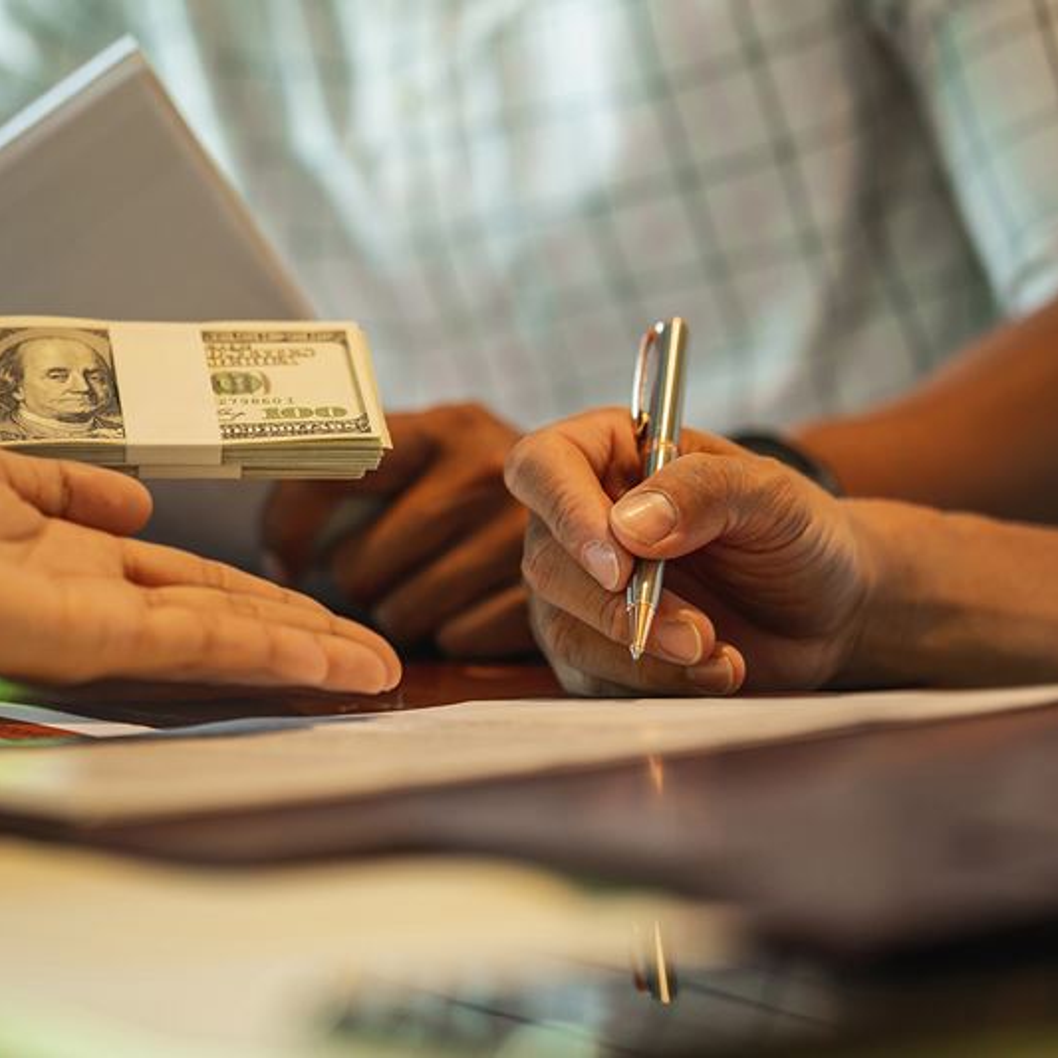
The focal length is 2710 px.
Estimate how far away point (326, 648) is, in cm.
60.8
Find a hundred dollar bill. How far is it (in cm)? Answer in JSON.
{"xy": [133, 388], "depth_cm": 76.4}
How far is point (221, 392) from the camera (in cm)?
77.8
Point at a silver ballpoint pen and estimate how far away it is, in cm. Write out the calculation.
Position in the image: (656, 451)
Endpoints: (636, 658), (667, 320)
Span in pixels = √((667 − 636)² + (658 − 320)²) = 339 px
Real span ≈ 9.0 cm
Distance from the camera = focal length × real span / span in pixels = 2710 × 9.0 / 339 = 71.9 cm
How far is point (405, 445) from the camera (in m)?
0.85
